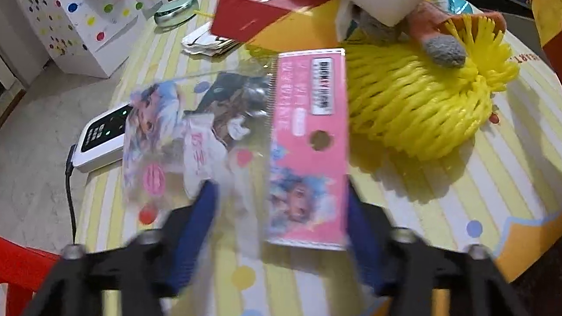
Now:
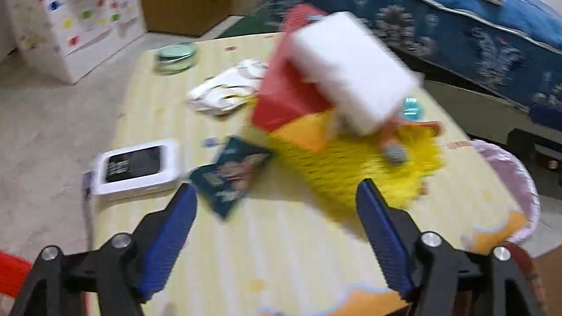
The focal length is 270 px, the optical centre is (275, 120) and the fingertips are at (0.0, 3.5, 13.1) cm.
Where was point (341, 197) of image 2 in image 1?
[369, 129]
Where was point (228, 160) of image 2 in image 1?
[215, 100]
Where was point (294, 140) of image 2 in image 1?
[282, 46]
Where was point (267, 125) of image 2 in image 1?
[239, 34]
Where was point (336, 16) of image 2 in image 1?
out of view
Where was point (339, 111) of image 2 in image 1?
out of view
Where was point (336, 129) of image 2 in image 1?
[344, 27]
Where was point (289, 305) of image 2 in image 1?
[286, 311]
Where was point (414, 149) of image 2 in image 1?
[472, 47]
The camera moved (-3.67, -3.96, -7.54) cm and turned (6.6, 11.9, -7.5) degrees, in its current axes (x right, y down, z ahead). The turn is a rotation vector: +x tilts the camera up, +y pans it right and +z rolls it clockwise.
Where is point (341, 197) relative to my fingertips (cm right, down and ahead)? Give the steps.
Same point in image 1: (369, 129)
Lens distortion: small
With the camera's turn undone = (369, 129) rotated by (-6.6, -11.9, 7.5) degrees = (307, 167)
Disparity in x = 307 - 341 = -34 px
Pixels from centre = 307 - 275 = 32 px
Depth = (focal length · move right - pixels from centre · move ahead) / disparity = (270 · (-3.67) - 32 · (-7.54)) / (-34) = (-990.9 - (-241.28)) / (-34) = -749.62 / (-34) = 22.0 cm
Right of the camera ≈ 5.7 cm
Down from the camera ≈ 6.6 cm
From the fingertips = (right, down, depth) - fingertips = (5.7, 6.6, 22.0) - (0.0, 3.5, 13.1) = (5.7, 3.1, 8.9) cm
Is that point where the fingertips would close? no
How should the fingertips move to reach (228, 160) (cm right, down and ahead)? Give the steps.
Same point in image 1: (215, 100)
Lens distortion: small
With the camera's turn undone = (215, 100) rotated by (-6.6, -11.9, 7.5) degrees = (154, 119)
Disparity in x = 154 - 228 = -74 px
Pixels from centre = 154 - 275 = -121 px
Depth = (focal length · move right - pixels from centre · move ahead) / disparity = (270 · (-3.67) - (-121) · (-7.54)) / (-74) = (-990.9 - 912.34) / (-74) = -1903.24 / (-74) = 25.7 cm
Right of the camera ≈ -4.6 cm
Down from the camera ≈ 3.9 cm
From the fingertips = (right, down, depth) - fingertips = (-4.6, 3.9, 25.7) - (0.0, 3.5, 13.1) = (-4.6, 0.4, 12.6) cm
Is that point where the fingertips would close? no
